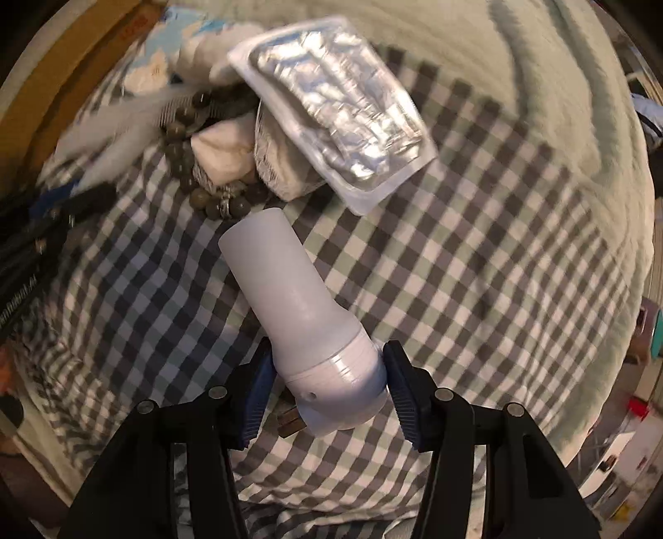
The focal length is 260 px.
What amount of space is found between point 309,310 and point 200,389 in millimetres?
79

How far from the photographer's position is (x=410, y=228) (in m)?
0.123

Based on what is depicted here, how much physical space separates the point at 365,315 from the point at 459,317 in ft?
0.177

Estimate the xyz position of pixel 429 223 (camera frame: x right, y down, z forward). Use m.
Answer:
(0.051, -0.028, 0.122)

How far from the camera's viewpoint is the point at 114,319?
0.353 feet

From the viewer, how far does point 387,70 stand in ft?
0.303

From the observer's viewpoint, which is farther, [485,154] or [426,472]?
[426,472]

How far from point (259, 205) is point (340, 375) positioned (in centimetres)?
9.1

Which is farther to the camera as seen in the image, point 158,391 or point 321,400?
point 158,391

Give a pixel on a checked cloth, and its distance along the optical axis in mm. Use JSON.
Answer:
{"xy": [476, 270], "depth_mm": 124}

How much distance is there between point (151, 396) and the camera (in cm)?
10.7

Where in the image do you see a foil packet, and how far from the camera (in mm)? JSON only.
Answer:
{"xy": [331, 104], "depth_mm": 85}

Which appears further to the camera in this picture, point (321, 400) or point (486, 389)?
point (486, 389)

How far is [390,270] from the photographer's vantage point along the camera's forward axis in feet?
0.419

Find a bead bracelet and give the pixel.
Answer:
(182,145)

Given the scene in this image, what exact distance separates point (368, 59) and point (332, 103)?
0.121 ft

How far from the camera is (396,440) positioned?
0.127m

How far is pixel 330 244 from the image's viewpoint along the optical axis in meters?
0.129

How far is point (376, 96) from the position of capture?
0.091 metres

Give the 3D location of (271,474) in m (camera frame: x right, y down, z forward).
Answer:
(-0.034, 0.112, 0.112)
